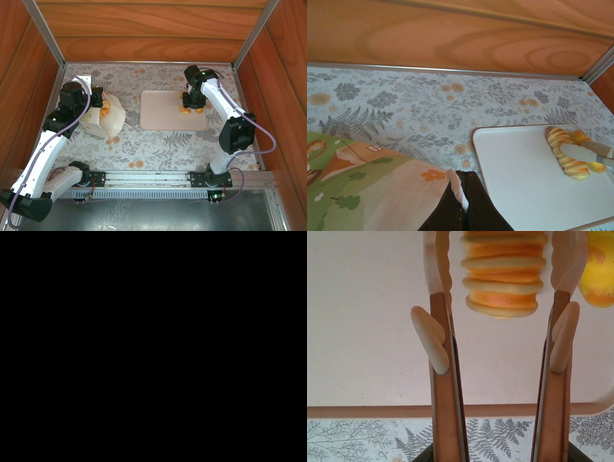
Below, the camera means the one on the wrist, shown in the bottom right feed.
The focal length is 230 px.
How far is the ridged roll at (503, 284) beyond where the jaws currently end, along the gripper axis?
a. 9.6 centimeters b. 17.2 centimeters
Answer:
a
